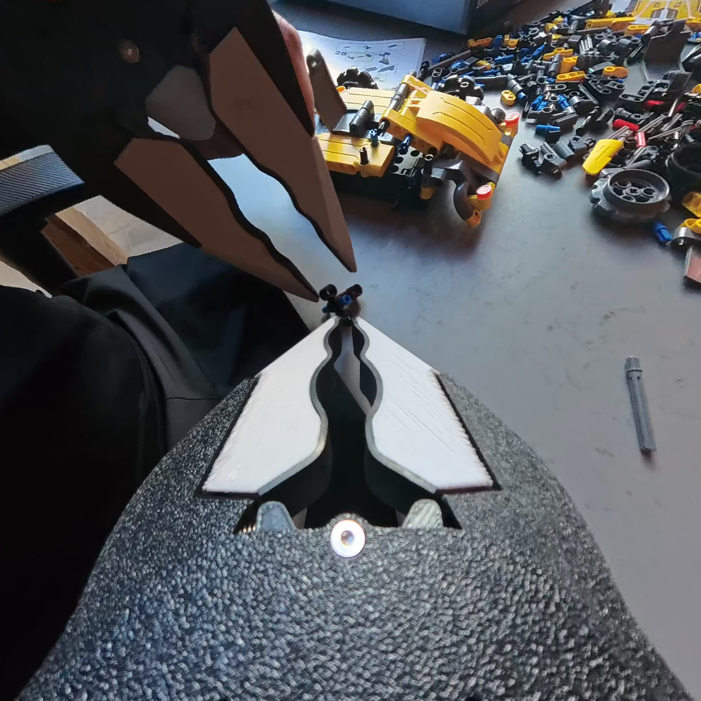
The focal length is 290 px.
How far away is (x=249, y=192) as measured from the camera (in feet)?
0.781

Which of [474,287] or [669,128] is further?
[669,128]

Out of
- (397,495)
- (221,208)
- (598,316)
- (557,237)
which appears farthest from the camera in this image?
(557,237)

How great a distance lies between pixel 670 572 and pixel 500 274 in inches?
5.75

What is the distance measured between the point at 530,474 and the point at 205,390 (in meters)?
0.275

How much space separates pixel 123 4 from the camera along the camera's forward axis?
0.310 feet

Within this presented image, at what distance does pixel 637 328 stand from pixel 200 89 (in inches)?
8.98

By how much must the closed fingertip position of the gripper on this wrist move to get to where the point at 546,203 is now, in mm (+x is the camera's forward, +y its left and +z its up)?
(41, -129, 83)

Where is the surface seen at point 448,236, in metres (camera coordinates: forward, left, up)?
(0.193, -0.064, 0.075)

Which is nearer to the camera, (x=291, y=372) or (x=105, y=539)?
(x=291, y=372)

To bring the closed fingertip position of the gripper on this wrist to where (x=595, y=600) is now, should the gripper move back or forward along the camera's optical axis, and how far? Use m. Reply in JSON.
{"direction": "back", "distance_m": 0.105}

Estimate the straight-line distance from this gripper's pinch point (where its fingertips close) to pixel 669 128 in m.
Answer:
0.266

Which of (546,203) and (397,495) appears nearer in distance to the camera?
(397,495)

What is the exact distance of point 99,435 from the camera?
19.9cm

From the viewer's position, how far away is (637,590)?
108mm

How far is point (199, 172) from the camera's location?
12.2 centimetres

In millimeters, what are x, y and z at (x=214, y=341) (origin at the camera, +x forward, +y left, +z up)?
(315, 145, 10)

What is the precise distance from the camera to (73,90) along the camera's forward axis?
10.1cm

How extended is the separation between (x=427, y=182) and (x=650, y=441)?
0.169 m

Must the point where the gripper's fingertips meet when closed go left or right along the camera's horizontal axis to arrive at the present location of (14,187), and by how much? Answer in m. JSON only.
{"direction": "left", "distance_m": 0.361}

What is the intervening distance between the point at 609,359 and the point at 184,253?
398 millimetres

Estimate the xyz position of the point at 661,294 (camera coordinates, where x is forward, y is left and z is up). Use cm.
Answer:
(15.6, -16.5, 3.0)

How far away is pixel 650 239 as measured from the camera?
0.172 m

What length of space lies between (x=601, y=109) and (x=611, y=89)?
2.7cm

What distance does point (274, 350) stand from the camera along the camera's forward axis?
0.340m

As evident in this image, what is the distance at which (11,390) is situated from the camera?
166 millimetres

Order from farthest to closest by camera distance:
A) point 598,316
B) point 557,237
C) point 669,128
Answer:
point 669,128 > point 557,237 > point 598,316
